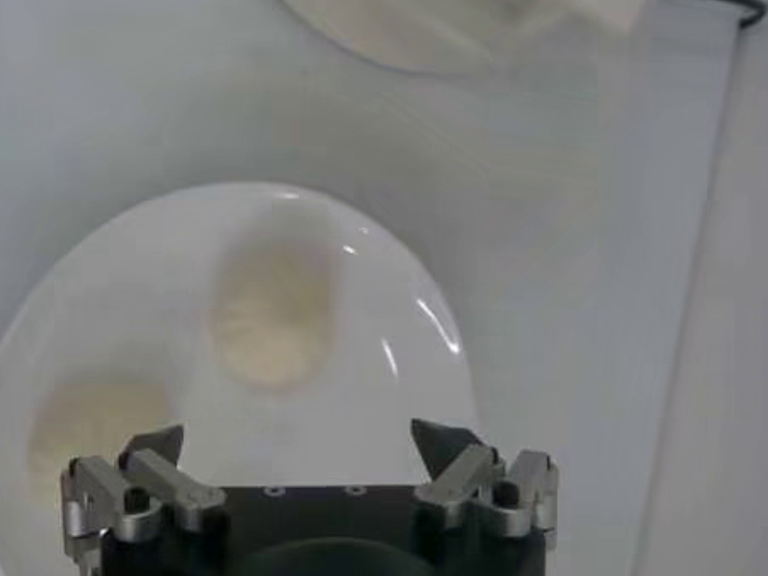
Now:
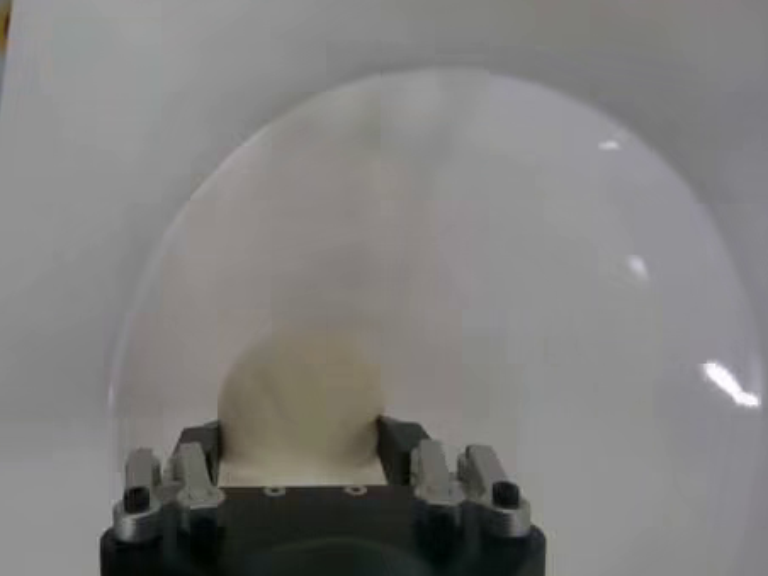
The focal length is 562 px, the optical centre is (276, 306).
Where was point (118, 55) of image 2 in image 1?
out of view
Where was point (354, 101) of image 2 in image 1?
[188, 200]
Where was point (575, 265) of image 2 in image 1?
[354, 328]
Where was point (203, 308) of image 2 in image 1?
[59, 351]
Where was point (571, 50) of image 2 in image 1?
[364, 165]
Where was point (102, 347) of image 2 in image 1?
out of view
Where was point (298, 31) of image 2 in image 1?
[152, 132]
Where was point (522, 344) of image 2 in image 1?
[312, 385]
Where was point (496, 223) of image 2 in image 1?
[297, 294]
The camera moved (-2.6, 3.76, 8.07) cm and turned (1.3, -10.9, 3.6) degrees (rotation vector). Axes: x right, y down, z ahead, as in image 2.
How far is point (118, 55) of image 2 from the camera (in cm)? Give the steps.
Same point in image 1: out of view, so can't triangulate
Depth ≈ 26.0 cm
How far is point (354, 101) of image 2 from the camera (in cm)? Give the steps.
Same point in image 1: (188, 200)
Lens distortion: small
Without the rotation = (188, 200) rotated by (-1.3, 10.9, -3.6) degrees = (290, 217)
Parallax in y = 217 - 101 = 116 px
Pixels from centre = 217 - 306 = -89 px
Depth = (focal length × move down - pixels from centre × move ahead) / parallax = (562 × 3.76 - (-89) × 8.07) / 116 = (2113.12 - (-718.23)) / 116 = 2831.35 / 116 = 24.4 cm
